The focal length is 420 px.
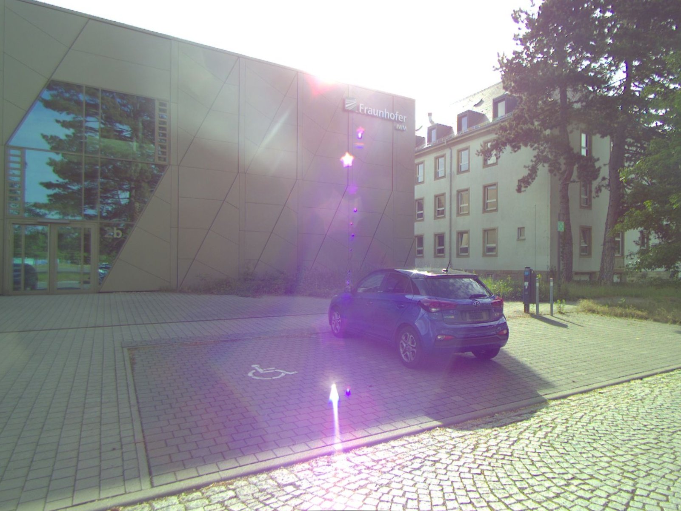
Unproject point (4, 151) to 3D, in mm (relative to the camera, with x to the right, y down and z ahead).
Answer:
(-11433, -3386, 14561)

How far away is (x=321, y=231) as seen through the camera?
2036 cm

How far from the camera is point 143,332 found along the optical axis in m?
8.33

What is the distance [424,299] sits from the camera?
6.26 m

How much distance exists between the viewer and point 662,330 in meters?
9.87

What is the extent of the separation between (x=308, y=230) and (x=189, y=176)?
5.72m

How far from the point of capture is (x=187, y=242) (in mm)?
17375

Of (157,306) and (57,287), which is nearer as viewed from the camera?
(157,306)

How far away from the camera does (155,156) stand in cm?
1693

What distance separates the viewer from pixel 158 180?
1681 cm

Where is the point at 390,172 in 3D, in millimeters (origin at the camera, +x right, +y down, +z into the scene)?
(2667, -4249, 22393)

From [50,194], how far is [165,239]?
2589 cm

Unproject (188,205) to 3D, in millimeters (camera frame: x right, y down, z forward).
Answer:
(-6231, -1982, 17391)

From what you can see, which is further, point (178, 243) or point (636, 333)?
point (178, 243)

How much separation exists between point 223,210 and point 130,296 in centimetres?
548

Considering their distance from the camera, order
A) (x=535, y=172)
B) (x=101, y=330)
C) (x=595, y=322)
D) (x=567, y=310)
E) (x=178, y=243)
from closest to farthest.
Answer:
1. (x=101, y=330)
2. (x=595, y=322)
3. (x=567, y=310)
4. (x=178, y=243)
5. (x=535, y=172)

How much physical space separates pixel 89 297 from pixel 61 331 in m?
5.98

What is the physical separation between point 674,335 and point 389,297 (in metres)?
7.12

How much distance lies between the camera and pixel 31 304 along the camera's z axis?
1183 centimetres

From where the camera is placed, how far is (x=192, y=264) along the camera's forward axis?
17420 mm

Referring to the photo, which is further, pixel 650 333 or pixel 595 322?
pixel 595 322

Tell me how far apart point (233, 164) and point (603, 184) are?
2461 cm

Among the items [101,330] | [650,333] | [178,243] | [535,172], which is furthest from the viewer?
[535,172]
